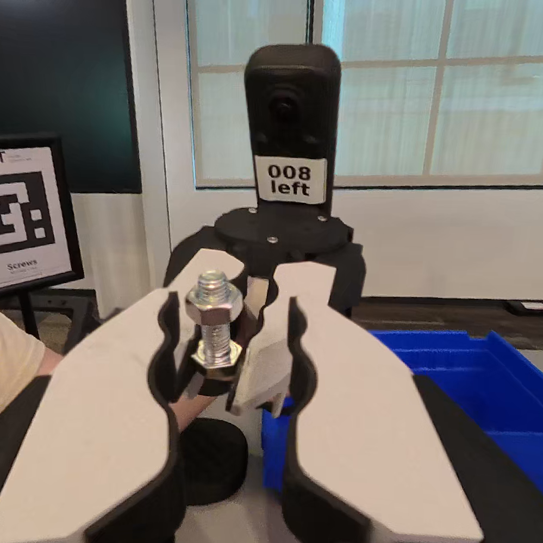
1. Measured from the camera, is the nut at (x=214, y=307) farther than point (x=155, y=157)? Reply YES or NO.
NO
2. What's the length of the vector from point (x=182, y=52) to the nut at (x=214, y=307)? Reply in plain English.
They're about 291.3 centimetres apart.
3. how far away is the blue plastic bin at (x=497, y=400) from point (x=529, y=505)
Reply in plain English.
approx 53.7 centimetres
